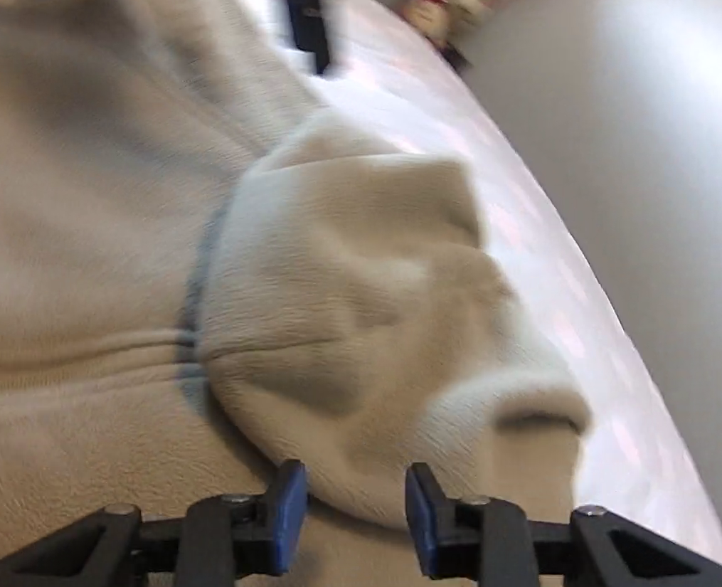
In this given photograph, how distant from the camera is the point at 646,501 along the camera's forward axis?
1.738 feet

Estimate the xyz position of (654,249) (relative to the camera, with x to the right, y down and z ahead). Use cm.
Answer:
(90.0, -15.5, 146.0)

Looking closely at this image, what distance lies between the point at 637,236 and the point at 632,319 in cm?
25.8

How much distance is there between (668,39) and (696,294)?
839mm

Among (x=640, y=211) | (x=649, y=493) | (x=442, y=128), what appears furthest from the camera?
(x=640, y=211)

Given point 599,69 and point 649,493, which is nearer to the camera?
point 649,493

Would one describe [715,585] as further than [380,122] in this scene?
No

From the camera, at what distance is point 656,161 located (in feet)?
4.756

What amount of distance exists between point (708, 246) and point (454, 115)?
3.297 ft

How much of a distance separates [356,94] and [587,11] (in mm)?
1451

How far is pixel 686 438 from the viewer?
137.4 cm

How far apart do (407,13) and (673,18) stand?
0.948m

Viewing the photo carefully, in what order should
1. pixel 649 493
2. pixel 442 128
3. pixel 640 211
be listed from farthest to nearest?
pixel 640 211
pixel 442 128
pixel 649 493

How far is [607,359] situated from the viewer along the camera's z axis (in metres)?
0.706

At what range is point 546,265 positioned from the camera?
0.732 metres

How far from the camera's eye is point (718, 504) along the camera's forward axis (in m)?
1.285

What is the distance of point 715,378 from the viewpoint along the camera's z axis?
1.328m

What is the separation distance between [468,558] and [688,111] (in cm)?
175.2

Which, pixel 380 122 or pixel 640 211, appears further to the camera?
pixel 640 211

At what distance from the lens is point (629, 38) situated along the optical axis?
147.2 centimetres

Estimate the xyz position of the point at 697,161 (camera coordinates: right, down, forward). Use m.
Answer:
(1.024, -0.430, 1.366)

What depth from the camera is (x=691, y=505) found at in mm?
665

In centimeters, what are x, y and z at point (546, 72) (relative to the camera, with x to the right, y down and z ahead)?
(63.7, -78.0, 166.5)
